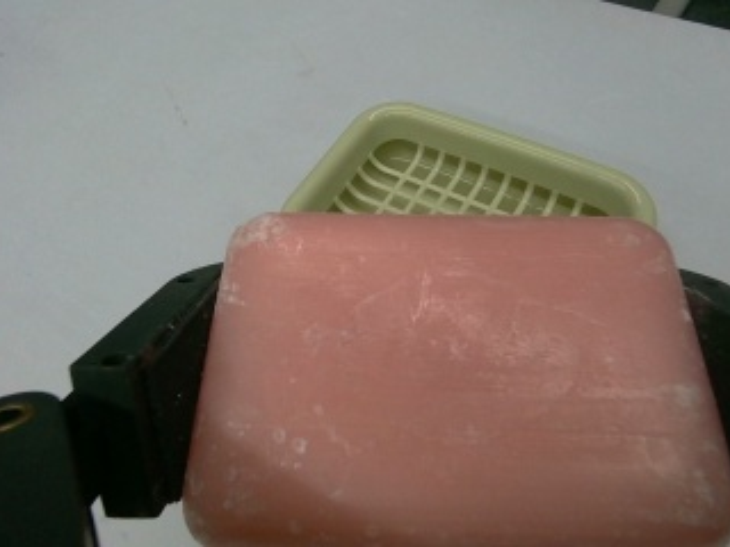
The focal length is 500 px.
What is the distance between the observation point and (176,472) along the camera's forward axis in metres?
0.072

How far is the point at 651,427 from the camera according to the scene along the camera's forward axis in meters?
0.062

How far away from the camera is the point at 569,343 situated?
2.67 inches

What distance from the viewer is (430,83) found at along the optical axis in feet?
0.848

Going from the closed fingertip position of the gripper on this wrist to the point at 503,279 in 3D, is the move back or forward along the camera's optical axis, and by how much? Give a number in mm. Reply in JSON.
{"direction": "back", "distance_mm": 38}

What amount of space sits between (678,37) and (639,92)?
0.050 metres

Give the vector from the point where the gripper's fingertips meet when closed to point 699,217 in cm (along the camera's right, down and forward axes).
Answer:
(12.1, -3.0, 8.3)

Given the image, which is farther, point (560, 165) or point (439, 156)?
point (439, 156)

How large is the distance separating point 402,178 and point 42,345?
0.164 meters

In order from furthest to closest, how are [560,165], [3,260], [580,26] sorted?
[580,26], [3,260], [560,165]

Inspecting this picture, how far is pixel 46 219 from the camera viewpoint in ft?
0.815

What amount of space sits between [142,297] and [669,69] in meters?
0.274

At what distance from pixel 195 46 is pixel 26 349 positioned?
19.5 cm

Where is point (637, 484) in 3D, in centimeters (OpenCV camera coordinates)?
(3.4, 2.6, 5.9)

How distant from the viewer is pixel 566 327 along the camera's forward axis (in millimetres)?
69

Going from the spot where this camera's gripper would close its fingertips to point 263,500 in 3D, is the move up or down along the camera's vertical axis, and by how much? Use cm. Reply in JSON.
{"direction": "down", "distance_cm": 2.1}

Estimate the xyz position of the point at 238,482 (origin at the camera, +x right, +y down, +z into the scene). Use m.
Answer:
(-0.016, 0.026, 0.063)

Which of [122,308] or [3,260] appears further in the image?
[3,260]

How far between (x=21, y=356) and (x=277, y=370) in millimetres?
192

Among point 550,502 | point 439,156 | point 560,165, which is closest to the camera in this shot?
point 550,502

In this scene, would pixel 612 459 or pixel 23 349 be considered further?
pixel 23 349

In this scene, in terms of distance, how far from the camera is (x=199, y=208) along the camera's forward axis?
238 mm

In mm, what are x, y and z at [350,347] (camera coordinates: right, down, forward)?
(-2, 10, 70)

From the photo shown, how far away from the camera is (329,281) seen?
0.248ft

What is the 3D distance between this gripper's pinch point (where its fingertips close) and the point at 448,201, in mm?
100

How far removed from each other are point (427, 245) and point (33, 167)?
0.270 meters

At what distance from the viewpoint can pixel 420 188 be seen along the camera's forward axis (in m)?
0.204
